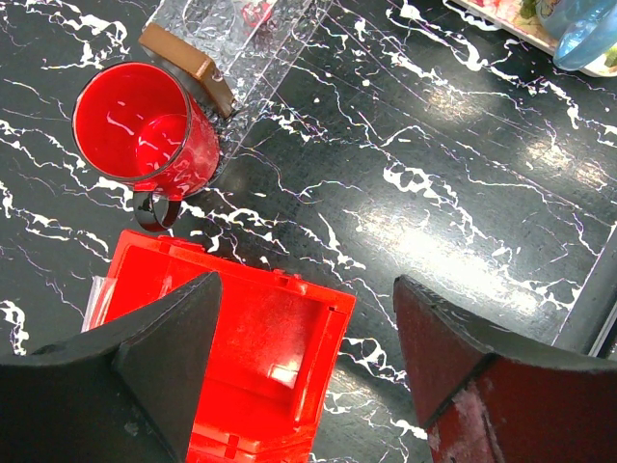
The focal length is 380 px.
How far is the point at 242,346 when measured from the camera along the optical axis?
33.3 centimetres

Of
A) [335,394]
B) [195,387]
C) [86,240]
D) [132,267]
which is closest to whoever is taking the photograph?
[195,387]

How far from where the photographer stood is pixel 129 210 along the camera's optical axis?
1.154ft

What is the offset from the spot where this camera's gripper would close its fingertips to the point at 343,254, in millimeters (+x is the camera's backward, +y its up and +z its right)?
(-190, 2, 32)

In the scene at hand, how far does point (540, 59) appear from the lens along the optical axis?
1.123ft

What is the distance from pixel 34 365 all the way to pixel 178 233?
307 mm

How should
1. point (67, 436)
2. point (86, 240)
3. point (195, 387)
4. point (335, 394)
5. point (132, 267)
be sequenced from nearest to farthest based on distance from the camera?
point (67, 436) → point (195, 387) → point (132, 267) → point (335, 394) → point (86, 240)

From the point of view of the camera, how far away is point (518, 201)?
33.5 centimetres

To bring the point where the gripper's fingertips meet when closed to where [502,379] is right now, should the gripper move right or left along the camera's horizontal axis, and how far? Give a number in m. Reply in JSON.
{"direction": "right", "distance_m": 0.036}

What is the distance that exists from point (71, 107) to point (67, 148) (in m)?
0.04

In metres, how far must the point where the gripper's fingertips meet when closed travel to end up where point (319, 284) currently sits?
0.19

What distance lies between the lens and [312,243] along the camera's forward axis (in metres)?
0.34

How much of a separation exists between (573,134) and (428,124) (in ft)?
0.43

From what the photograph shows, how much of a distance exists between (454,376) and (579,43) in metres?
0.31

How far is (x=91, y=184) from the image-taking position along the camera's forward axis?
14.00 inches

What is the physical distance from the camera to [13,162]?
361 mm

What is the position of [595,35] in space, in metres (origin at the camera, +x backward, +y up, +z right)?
(-0.262, 0.141, 0.201)

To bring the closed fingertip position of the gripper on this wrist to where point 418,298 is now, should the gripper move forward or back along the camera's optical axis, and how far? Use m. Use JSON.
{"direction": "back", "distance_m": 0.033}

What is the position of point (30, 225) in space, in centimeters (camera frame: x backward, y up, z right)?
(-35.6, 0.9, -26.8)

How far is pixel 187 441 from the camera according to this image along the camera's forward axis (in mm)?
113

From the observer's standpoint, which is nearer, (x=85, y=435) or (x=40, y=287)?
(x=85, y=435)

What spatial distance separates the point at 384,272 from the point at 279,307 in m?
0.10

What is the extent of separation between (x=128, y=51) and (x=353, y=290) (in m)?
0.32

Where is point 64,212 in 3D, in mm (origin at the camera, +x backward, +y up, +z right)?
(-355, 21, -234)

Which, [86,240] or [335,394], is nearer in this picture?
[335,394]

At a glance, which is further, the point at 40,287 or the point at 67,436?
the point at 40,287

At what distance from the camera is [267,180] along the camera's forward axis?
13.68 inches
